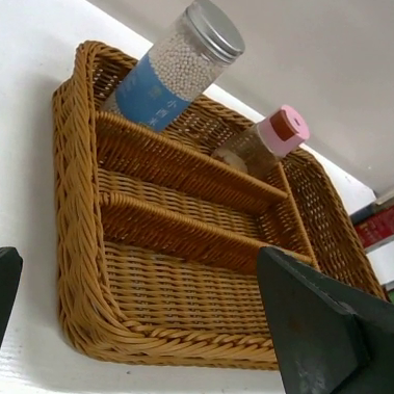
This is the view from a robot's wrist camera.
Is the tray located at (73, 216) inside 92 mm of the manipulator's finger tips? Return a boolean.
false

